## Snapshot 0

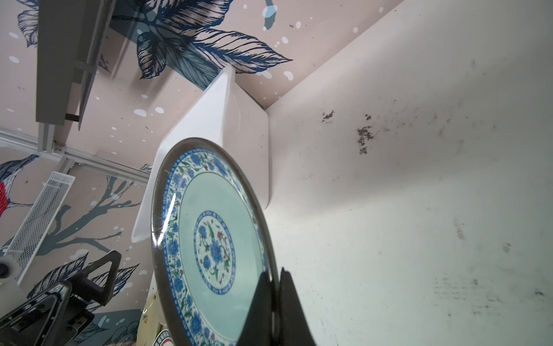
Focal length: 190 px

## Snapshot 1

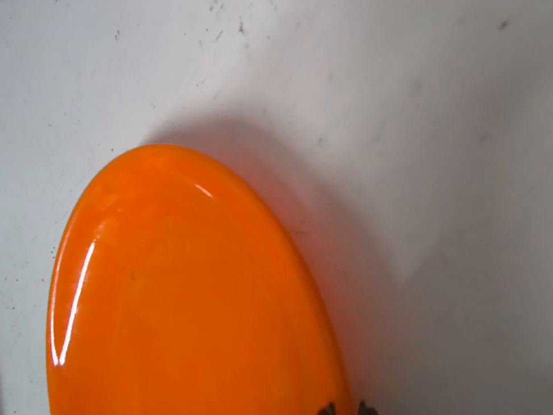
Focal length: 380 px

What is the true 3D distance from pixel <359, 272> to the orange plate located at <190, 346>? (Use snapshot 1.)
0.067 m.

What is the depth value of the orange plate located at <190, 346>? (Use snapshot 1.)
0.135 m.

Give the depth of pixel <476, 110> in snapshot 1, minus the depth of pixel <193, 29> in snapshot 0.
-0.322 m.

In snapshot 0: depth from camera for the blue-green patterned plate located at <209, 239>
0.143 m.

